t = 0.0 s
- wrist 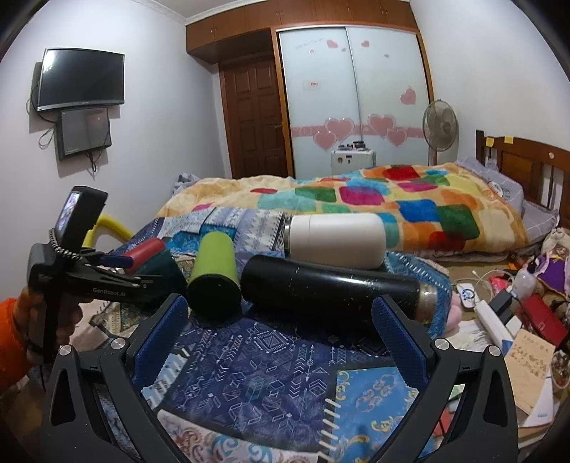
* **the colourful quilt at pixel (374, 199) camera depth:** 720 millimeters.
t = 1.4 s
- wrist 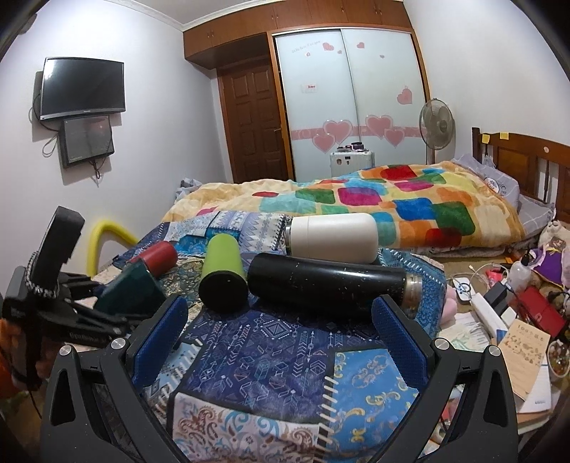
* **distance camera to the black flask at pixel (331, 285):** 224 millimeters.
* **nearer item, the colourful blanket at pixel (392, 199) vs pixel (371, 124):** The colourful blanket at pixel (392, 199).
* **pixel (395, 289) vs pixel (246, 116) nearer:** Pixel (395, 289).
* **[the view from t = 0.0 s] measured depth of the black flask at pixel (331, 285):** 199 millimeters.
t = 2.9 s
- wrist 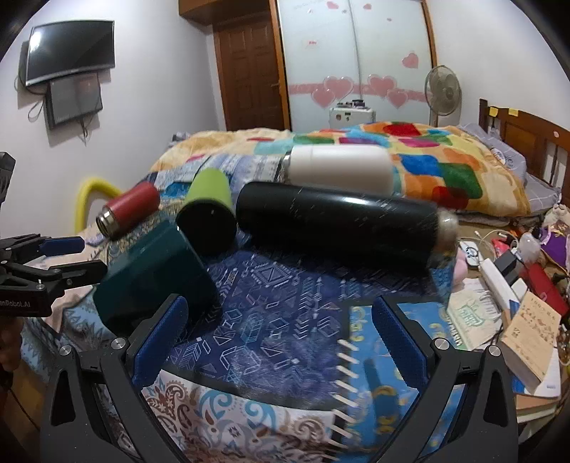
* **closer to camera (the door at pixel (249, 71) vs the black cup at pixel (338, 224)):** The black cup.
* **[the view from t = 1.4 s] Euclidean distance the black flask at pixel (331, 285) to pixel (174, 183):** 2027 millimeters.
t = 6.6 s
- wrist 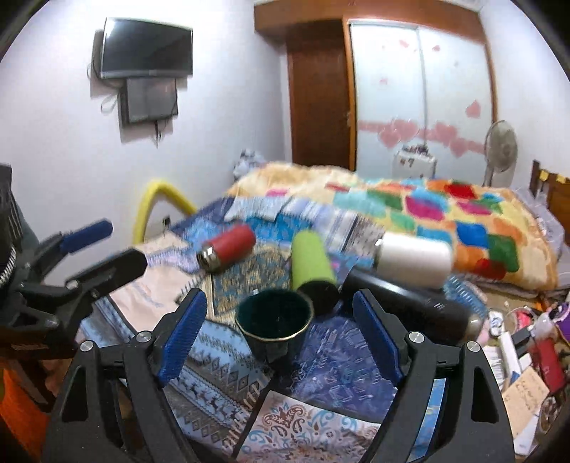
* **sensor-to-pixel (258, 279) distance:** 390 millimeters.
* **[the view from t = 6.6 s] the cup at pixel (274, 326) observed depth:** 238 millimeters.
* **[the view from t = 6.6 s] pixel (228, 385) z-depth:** 203 millimeters.
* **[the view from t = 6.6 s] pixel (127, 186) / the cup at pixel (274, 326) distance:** 1285 millimeters.
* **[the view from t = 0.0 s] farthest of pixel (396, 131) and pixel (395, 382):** Pixel (396, 131).
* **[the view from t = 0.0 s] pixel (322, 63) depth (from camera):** 1621 millimeters.
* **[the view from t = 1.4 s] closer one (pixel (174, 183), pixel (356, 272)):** Pixel (356, 272).
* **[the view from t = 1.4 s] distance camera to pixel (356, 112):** 1796 millimeters.
